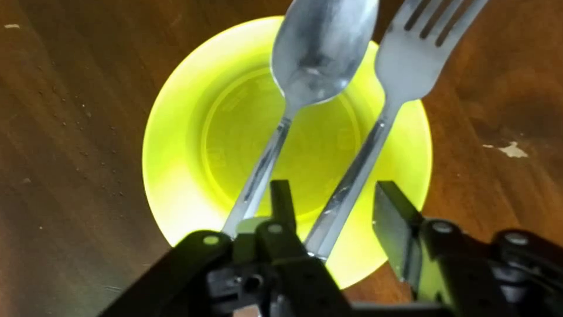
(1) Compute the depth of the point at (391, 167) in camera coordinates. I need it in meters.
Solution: 0.207 m
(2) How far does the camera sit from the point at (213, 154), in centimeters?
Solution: 22.4 cm
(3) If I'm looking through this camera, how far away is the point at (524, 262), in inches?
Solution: 4.6 in
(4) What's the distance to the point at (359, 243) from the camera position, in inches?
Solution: 8.2 in
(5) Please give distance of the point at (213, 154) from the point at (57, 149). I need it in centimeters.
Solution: 8.2 cm
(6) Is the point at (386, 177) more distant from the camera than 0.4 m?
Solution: no
